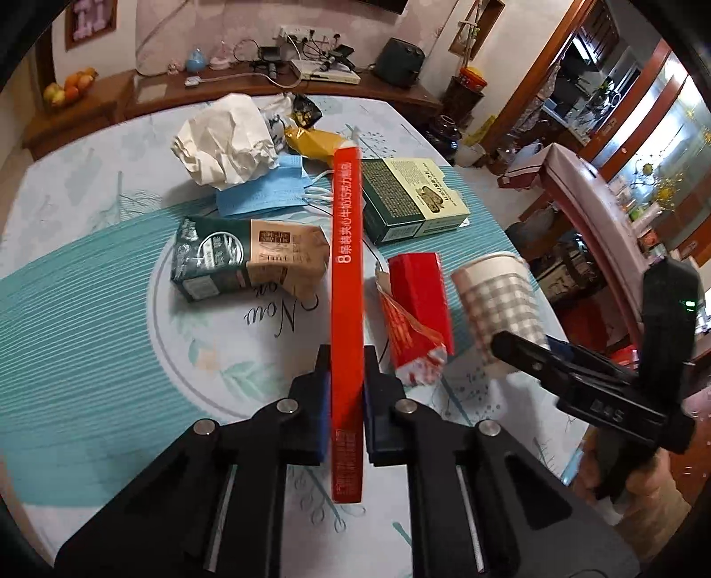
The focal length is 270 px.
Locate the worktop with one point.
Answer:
(89, 285)

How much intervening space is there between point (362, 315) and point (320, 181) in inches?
8.25

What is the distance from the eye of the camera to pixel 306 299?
0.201 meters

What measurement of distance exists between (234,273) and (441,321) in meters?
0.143

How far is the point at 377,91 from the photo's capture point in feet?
4.056

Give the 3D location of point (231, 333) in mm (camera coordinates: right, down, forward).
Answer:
(-81, 34, 173)

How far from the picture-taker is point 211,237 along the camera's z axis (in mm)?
158

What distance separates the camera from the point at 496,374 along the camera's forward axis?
0.169m

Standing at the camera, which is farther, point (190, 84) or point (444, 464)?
point (190, 84)

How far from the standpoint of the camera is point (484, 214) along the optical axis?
1.143ft

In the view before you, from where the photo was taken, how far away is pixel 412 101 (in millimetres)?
1366

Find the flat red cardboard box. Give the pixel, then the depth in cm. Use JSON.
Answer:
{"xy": [347, 285], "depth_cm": 11.2}

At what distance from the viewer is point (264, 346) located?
17.7 centimetres

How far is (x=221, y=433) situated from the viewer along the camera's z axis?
0.215 ft

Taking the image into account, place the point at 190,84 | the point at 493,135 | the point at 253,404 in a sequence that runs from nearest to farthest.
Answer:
the point at 253,404 < the point at 190,84 < the point at 493,135

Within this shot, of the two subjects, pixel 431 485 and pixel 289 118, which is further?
pixel 289 118

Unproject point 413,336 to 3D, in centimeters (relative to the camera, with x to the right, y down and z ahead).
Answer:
(4.3, 3.6, 18.2)

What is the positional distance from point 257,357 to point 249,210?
0.128m
